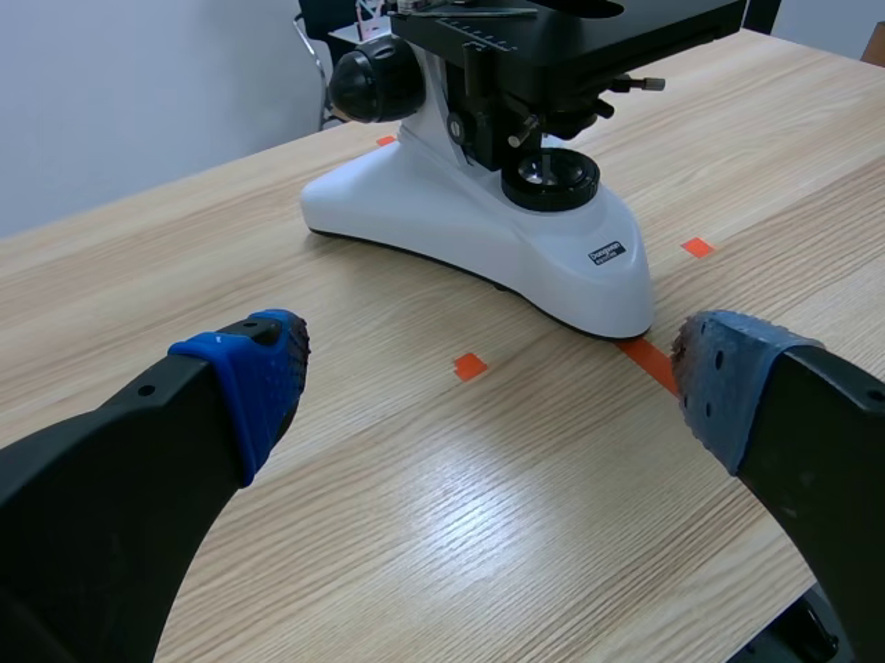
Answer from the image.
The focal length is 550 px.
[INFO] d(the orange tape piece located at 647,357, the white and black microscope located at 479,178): 6.5 in
